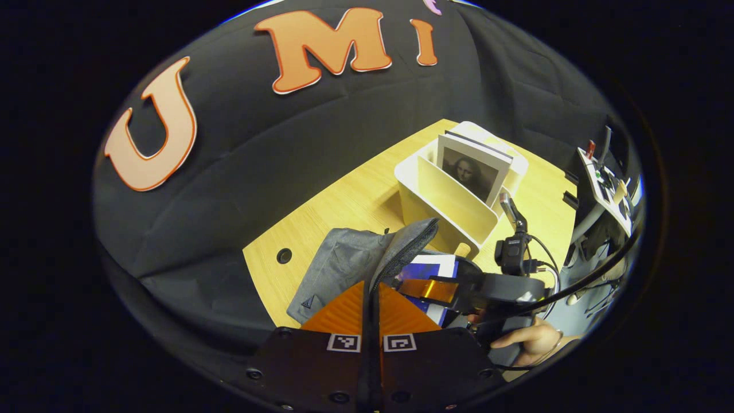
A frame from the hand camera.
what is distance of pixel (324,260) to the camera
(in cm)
about 45.1 cm
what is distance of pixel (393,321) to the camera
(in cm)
about 8.4 cm
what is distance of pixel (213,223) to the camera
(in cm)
about 41.6 cm
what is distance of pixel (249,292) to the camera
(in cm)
about 54.8 cm
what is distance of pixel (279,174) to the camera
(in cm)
about 48.9 cm
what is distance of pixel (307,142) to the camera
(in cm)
about 47.6 cm
